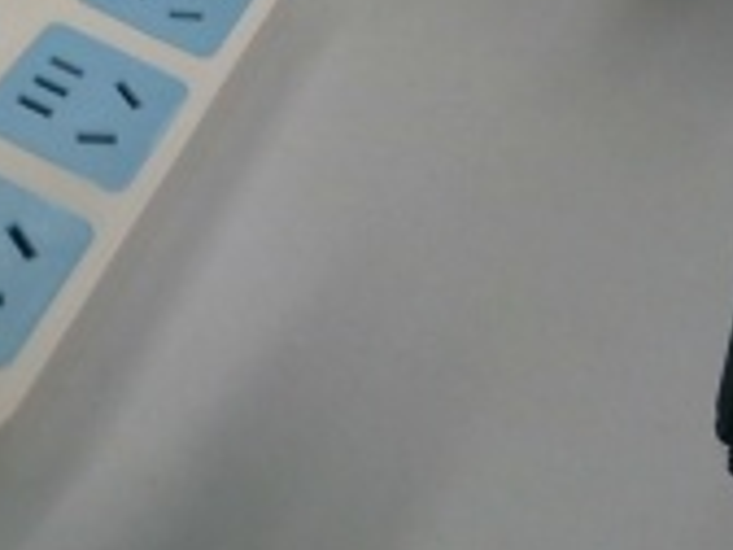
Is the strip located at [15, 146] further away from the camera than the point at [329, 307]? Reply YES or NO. NO
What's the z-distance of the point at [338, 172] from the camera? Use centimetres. 23.5
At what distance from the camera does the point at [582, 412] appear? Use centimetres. 22.1
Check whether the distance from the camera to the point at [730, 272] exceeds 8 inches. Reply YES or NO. YES
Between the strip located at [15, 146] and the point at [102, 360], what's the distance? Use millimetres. 47
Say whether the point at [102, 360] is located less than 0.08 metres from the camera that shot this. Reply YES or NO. NO
